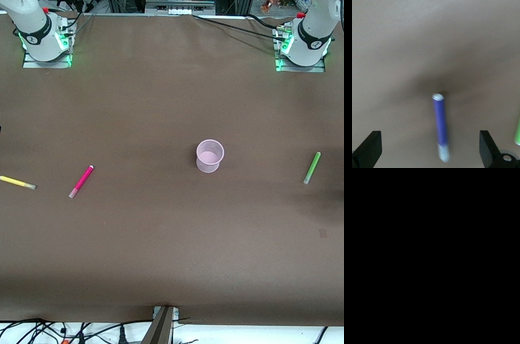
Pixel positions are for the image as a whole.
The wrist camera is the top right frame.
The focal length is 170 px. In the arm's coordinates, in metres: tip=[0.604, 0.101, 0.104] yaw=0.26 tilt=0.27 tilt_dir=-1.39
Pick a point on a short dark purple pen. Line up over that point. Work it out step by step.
Short dark purple pen: at (439, 126)
Spot straight below the gripper: (436, 86)
Gap right in the image: about 0.006 m
Gap up in the image: about -0.071 m
Image right, in the arm's axes = (cos(yaw), sin(yaw)) = (cos(0.26), sin(0.26)) = (0.966, 0.257)
Image up, in the arm's axes = (-sin(yaw), cos(yaw)) = (-0.257, 0.966)
Move = gap right * image right + gap up * image up = 0.006 * (0.966, 0.257) + (-0.071) * (-0.257, 0.966) = (0.024, -0.067) m
New position = tip + move = (0.604, 0.101) + (0.024, -0.067) = (0.628, 0.034) m
Length of the move = sqrt(0.024^2 + (-0.067)^2) = 0.071 m
Lined up before the move (within 0.02 m)? 0.071 >= 0.02, so no
